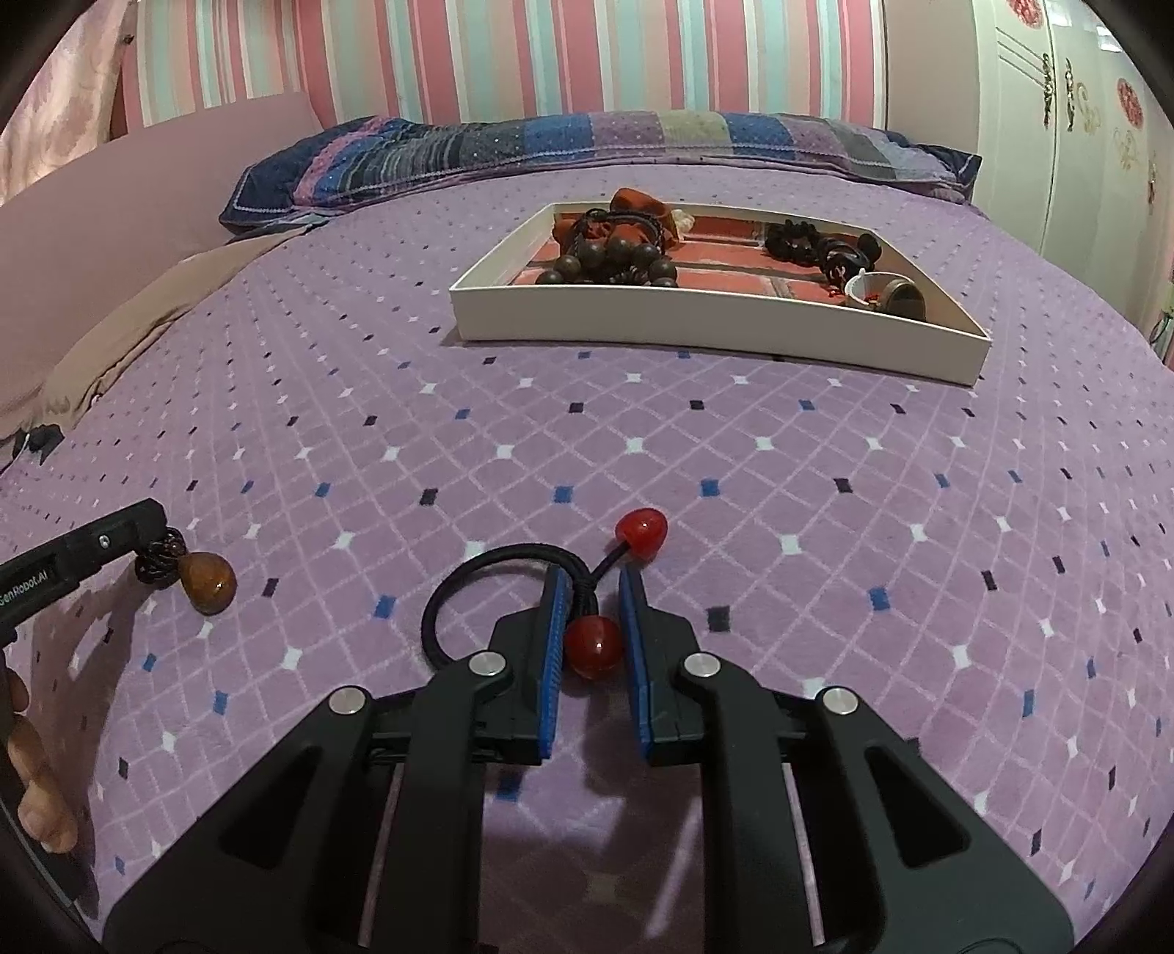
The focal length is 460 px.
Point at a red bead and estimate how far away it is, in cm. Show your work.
Location: (642, 528)
Edges: (629, 546), (661, 513)
Apparent size = sqrt((661 - 629)**2 + (546 - 513)**2) = 46 px
Actual size ~ 1.4 cm
Depth = focal length * actual size / apparent size = 460 * 1.4 / 46 = 14.0 cm
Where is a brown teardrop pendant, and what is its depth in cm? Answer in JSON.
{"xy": [205, 574], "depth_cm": 12.8}
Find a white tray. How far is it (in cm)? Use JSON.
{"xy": [947, 346], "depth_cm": 19.1}
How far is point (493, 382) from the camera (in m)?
0.224
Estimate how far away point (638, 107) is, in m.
1.240
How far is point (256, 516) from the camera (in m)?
0.163
